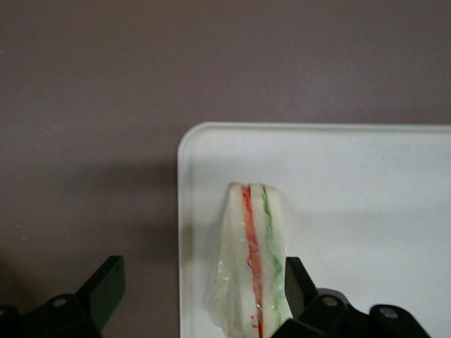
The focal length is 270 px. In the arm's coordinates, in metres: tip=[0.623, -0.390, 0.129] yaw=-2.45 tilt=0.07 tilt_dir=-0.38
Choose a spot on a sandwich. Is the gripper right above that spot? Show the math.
Sandwich: pixel (254, 261)
Where the gripper would land: (219, 210)
Gap right in the image ≈ 0.032 m
Gap up in the image ≈ -0.032 m
Image right, in the arm's axes = (cos(yaw), sin(yaw)) = (cos(-2.45), sin(-2.45)) = (-0.770, -0.638)
Image up, in the arm's axes = (-sin(yaw), cos(yaw)) = (0.638, -0.770)
Move = gap right * image right + gap up * image up = 0.032 * (-0.770, -0.638) + (-0.032) * (0.638, -0.770) = (-0.045, 0.004) m
New position = tip + move = (0.623, -0.390) + (-0.045, 0.004) = (0.578, -0.386) m
Distance to move = sqrt((-0.045)^2 + 0.004^2) = 0.045 m
Lined up (within 0.02 m)? 0.045 >= 0.02, so no
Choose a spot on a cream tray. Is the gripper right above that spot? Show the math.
Cream tray: pixel (352, 177)
Where the gripper would land: (219, 210)
Gap right in the image ≈ 0.137 m
Gap up in the image ≈ 0.035 m
Image right, in the arm's axes = (cos(yaw), sin(yaw)) = (cos(-2.45), sin(-2.45)) = (-0.770, -0.638)
Image up, in the arm's axes = (-sin(yaw), cos(yaw)) = (0.638, -0.770)
Move = gap right * image right + gap up * image up = 0.137 * (-0.770, -0.638) + 0.035 * (0.638, -0.770) = (-0.083, -0.114) m
New position = tip + move = (0.623, -0.390) + (-0.083, -0.114) = (0.540, -0.504) m
Distance to move = sqrt((-0.083)^2 + (-0.114)^2) = 0.141 m
Lined up (within 0.02 m)? 0.141 >= 0.02, so no
